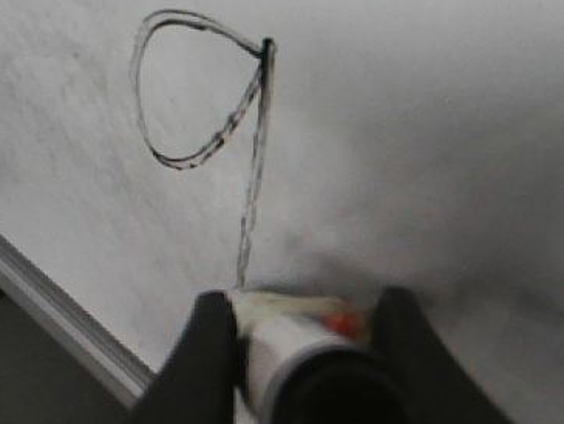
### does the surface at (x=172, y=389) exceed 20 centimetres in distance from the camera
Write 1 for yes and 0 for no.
0

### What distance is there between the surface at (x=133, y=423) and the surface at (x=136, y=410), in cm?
0.2

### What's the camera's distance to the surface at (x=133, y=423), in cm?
8.2

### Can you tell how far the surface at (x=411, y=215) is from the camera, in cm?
16.2

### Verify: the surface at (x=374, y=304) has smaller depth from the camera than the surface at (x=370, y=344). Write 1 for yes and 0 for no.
0

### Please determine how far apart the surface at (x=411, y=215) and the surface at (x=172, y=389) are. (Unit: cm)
8.7

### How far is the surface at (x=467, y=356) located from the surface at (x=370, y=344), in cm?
6.8

